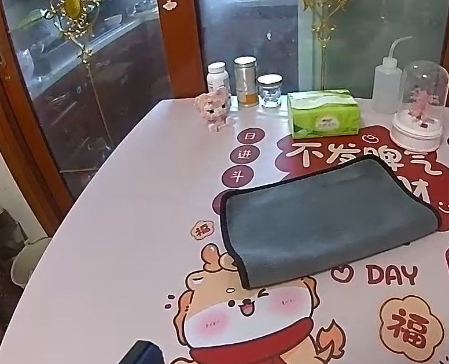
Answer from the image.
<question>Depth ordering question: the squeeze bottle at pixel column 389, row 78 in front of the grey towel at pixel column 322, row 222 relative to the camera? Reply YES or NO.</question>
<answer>NO</answer>
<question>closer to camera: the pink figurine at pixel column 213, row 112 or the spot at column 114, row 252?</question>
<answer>the spot at column 114, row 252</answer>
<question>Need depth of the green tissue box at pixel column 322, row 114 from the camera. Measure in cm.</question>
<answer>65.3 cm</answer>
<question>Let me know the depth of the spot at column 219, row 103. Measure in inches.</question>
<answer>29.2 in</answer>
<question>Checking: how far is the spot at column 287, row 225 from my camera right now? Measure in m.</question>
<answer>0.490 m</answer>
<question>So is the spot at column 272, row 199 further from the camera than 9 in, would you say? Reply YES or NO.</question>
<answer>YES</answer>
